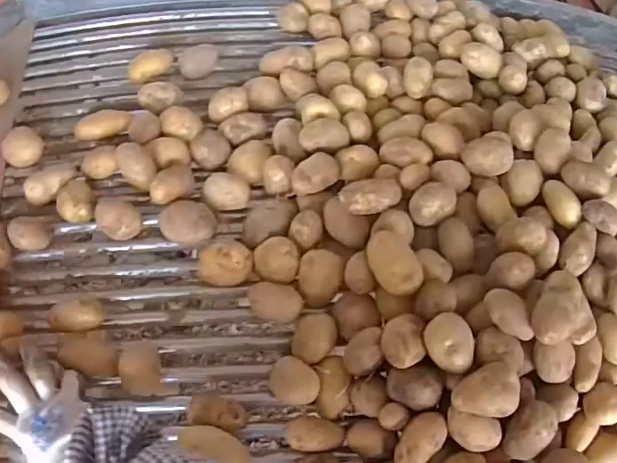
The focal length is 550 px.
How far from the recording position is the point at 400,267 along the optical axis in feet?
1.679

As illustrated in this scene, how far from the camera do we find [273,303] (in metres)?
0.562

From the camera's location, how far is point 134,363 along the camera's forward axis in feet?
1.632

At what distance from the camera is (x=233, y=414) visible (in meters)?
0.503

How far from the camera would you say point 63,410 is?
0.436 meters

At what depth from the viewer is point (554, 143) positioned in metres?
0.589

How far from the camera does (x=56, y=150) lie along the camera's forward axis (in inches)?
25.78

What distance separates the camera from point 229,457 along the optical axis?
0.462 m
